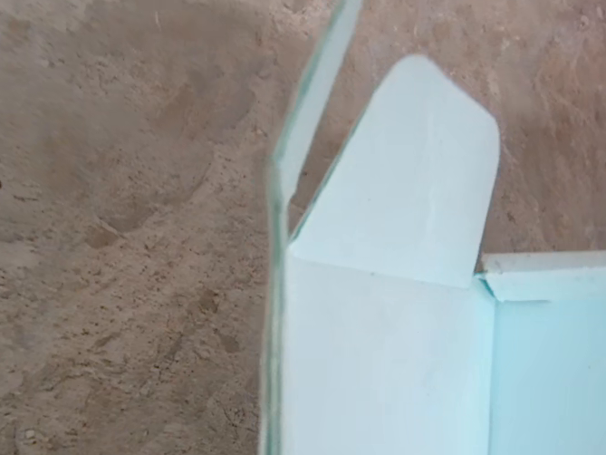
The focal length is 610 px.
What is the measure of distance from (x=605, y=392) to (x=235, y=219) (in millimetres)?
131

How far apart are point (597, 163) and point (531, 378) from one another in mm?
151

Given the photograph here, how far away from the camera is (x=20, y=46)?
16.4 cm

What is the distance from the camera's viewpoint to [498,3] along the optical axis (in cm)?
29.5

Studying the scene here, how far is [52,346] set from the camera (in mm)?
148

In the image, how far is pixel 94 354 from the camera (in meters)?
0.15

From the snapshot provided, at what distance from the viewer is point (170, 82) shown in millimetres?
188

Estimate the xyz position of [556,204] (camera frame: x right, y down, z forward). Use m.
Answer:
(0.115, -0.006, 0.294)

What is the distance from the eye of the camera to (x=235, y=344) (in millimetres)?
179

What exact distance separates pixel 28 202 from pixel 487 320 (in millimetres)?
144

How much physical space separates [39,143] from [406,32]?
149mm

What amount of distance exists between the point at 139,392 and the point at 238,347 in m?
0.03

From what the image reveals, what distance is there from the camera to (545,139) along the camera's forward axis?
29.8cm

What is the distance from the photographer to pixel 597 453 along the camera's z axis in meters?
0.20

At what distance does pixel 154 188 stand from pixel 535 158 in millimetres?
185

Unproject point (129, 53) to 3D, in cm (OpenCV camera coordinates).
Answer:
(-4.9, -4.3, 18.3)

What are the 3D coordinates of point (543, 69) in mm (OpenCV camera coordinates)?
(108, -62, 307)

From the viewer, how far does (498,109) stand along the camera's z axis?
28.2 cm
